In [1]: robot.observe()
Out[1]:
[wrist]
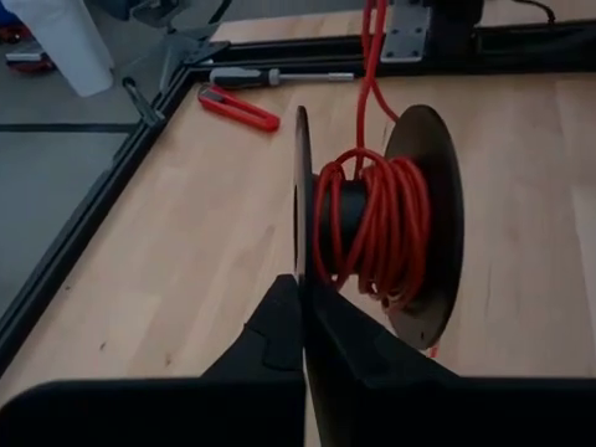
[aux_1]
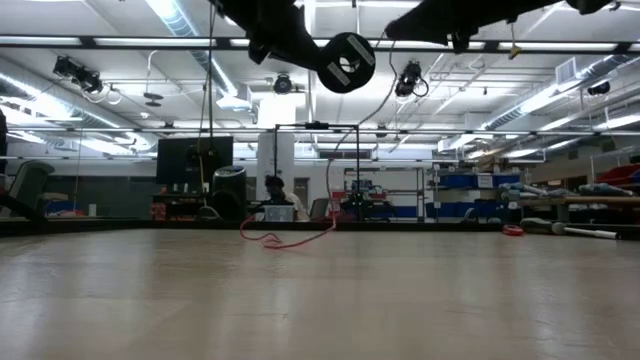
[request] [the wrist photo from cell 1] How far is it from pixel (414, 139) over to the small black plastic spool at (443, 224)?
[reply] 0.031 metres
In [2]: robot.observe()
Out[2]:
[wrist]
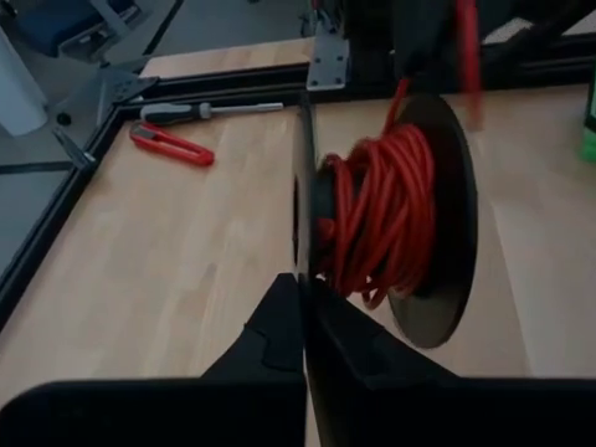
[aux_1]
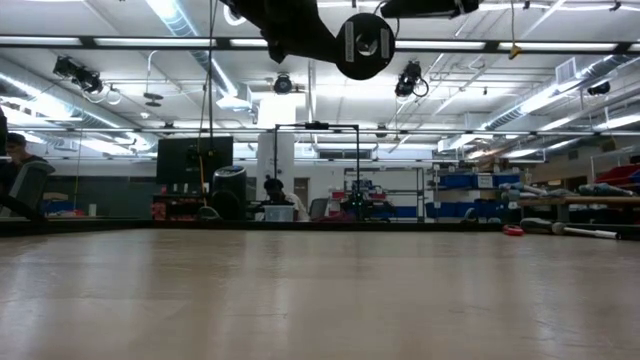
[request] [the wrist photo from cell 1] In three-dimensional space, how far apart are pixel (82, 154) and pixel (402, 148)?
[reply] 2.147 metres
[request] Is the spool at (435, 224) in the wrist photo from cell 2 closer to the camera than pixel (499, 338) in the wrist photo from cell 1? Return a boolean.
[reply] True
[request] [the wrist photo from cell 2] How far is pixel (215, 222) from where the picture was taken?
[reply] 0.428 metres
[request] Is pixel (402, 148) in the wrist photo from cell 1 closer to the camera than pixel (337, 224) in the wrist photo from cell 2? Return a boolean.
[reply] False
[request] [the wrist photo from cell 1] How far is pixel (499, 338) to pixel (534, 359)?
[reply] 0.024 metres
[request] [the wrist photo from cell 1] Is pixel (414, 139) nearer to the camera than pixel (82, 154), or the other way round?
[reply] Pixel (414, 139)
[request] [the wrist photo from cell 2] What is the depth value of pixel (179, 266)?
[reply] 0.398 metres
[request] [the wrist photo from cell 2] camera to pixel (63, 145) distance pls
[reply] 0.512 metres
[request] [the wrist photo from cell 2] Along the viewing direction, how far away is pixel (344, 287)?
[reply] 0.111 metres
